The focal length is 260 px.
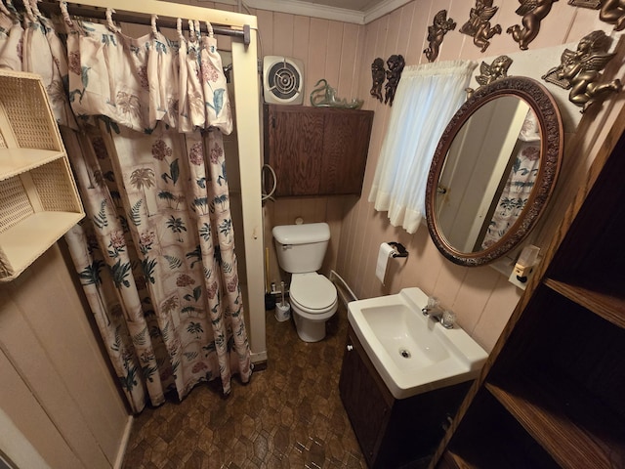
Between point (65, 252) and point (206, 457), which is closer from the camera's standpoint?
point (65, 252)

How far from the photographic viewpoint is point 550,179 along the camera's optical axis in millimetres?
801

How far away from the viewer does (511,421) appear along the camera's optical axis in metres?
0.94

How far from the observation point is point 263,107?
1.69m

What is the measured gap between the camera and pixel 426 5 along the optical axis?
4.13 ft

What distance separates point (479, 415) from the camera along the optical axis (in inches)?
33.3

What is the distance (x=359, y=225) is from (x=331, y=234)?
414 millimetres

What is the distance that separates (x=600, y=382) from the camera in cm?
71

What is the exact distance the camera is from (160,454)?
135 centimetres

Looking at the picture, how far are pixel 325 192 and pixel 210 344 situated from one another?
1.31 meters

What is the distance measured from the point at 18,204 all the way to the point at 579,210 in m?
1.52

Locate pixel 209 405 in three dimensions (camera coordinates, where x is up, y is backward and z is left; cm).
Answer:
(-106, -159, 64)

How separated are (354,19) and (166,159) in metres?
1.60

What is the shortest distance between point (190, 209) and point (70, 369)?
30.5 inches

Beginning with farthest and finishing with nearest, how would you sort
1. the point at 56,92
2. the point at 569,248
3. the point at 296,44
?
the point at 296,44 > the point at 56,92 > the point at 569,248

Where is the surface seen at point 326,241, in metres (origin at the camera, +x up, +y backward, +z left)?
(-0.06, -2.10, -0.12)

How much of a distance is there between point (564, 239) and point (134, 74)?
54.6 inches

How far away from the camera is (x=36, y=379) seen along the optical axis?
0.83 metres

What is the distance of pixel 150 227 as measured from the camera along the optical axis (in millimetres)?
1163

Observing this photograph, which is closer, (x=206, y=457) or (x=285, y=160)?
(x=206, y=457)

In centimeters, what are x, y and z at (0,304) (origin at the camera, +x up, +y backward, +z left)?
(-20, -73, 89)

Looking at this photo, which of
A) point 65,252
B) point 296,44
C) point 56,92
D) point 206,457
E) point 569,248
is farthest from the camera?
point 296,44

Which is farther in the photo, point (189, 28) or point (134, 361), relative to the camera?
point (134, 361)
